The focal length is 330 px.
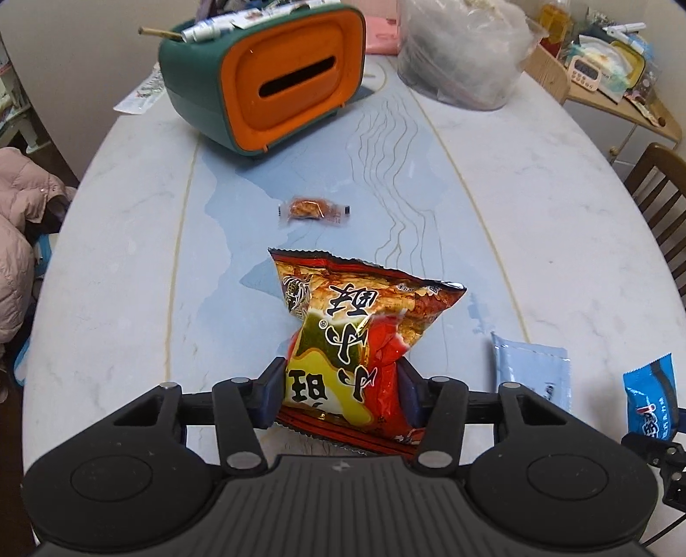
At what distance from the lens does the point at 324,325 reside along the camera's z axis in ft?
0.42

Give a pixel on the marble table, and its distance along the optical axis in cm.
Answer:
(539,206), 31.4 cm

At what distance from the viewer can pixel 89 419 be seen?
19.2cm

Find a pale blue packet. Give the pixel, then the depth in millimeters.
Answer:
(533,372), 207 millimeters

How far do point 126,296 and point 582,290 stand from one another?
0.44 m

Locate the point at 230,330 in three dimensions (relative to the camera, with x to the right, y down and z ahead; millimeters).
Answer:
(-87, 40, 238)

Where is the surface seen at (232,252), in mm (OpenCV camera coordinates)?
(-96, -23, 272)

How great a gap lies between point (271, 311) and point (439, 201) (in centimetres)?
19.2

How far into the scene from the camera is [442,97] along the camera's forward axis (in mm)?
397

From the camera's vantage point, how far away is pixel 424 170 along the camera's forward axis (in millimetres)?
329

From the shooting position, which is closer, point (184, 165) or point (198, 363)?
point (198, 363)

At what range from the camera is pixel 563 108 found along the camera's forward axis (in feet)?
1.47

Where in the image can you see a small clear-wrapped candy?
[311,209]

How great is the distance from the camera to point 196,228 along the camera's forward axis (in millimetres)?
285

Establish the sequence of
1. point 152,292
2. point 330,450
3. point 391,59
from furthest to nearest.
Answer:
point 391,59 > point 152,292 > point 330,450

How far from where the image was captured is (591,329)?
24.4 cm

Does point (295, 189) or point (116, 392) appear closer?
point (116, 392)

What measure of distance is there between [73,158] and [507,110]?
1161 mm

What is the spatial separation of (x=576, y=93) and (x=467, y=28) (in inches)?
13.64

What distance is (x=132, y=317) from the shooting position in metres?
0.24

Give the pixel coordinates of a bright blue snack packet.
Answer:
[650, 397]
